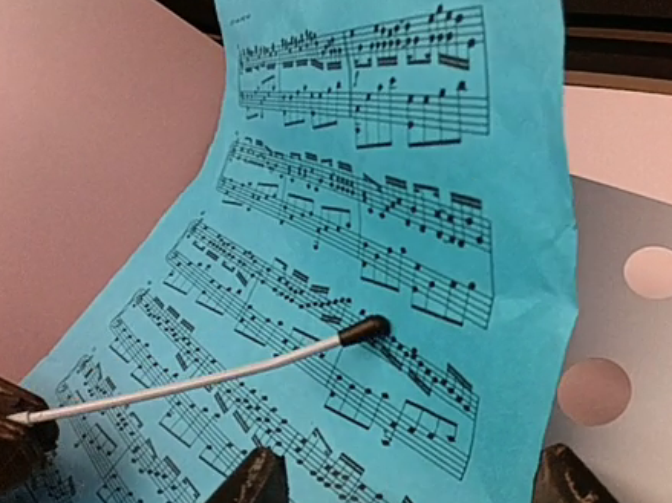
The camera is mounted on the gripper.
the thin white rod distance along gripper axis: 0.01 m
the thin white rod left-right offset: left by 0.10 m
